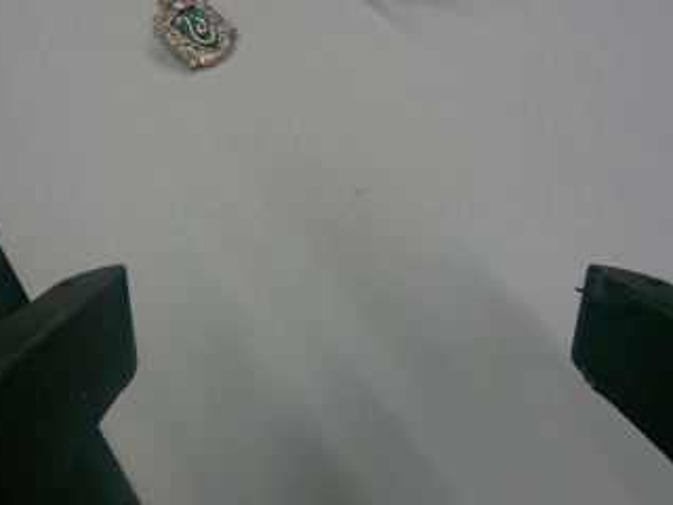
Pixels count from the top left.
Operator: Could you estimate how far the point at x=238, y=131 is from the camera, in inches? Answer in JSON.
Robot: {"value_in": 7.6}
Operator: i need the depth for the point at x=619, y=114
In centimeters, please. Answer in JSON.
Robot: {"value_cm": 21.4}
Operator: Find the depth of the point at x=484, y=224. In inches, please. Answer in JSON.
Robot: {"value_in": 7.1}
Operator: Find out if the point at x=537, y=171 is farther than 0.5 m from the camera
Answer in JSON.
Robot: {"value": false}
